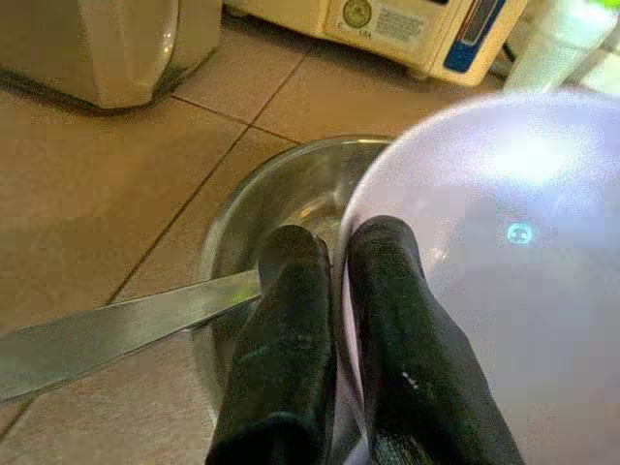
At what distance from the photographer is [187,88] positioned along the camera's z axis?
239 millimetres

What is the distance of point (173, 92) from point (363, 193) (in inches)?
6.79

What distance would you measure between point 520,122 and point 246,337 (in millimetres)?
107

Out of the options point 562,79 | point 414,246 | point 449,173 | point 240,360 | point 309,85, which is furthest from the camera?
point 562,79

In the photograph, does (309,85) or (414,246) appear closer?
(414,246)

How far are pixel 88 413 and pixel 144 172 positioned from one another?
0.11 m

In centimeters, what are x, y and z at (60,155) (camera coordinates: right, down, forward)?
(-12.2, -3.8, 18.7)

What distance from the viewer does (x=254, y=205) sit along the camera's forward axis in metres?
0.16

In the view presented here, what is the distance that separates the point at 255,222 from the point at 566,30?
0.28 metres

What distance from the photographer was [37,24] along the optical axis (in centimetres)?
16.9

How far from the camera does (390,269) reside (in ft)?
0.25

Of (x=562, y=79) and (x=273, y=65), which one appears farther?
(x=562, y=79)

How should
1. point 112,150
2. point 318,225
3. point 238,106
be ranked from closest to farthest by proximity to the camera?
point 318,225 < point 112,150 < point 238,106

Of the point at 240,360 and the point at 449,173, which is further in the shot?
the point at 449,173

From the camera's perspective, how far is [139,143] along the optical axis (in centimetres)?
20.3

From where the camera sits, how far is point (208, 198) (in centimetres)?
18.9

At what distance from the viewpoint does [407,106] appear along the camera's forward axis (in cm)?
28.6

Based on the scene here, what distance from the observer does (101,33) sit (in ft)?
0.55

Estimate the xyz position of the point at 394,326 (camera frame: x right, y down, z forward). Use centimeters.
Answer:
(1.3, 1.5, 6.4)

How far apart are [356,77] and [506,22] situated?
4.08 inches

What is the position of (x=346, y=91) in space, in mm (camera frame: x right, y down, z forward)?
(24, -102, 279)

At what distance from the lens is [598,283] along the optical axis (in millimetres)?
127

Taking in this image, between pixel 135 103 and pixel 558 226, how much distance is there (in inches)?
7.77
